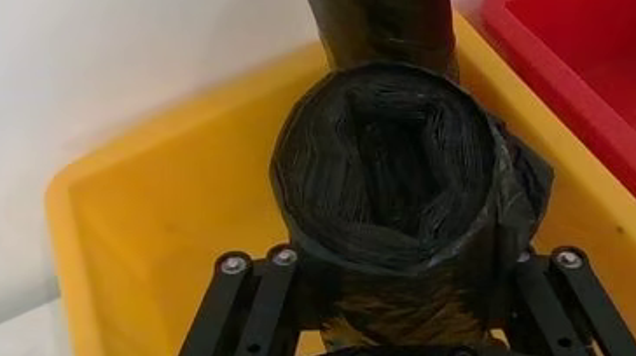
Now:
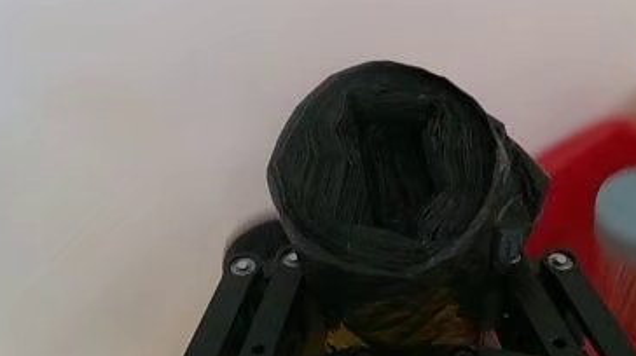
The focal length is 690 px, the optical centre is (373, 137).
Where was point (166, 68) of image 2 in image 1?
out of view
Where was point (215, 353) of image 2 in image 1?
on the gripper
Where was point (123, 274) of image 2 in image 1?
out of view
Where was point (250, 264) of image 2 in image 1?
on the gripper
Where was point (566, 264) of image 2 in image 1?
on the gripper
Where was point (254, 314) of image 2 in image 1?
on the gripper
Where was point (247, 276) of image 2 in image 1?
on the gripper
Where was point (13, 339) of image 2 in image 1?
out of view
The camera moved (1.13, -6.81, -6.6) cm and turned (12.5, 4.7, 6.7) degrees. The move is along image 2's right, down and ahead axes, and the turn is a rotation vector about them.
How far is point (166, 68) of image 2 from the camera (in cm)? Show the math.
Match in image 1: out of view, so can't triangulate
Estimated depth ~ 26.9 cm
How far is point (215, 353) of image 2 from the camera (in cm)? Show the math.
Match in image 1: it moves with the camera, so can't triangulate
Estimated depth ~ 13.2 cm
